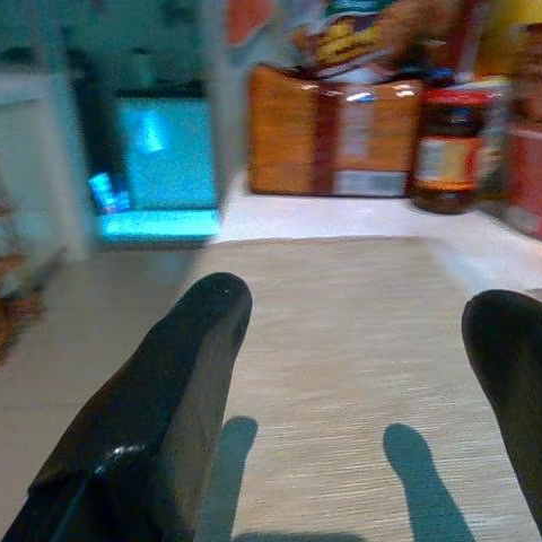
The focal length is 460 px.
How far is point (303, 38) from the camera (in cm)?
42.0
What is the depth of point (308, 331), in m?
0.23
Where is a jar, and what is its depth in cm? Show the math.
Location: (453, 113)
Endpoints: (442, 213), (459, 91)
Apparent size = √((459 - 442)² + (213 - 91)²) = 123 px
Physical size ≈ 10.6 cm
Depth = focal length · physical size / apparent size = 460 · 10.6 / 123 = 39.6 cm
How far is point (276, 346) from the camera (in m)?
0.22
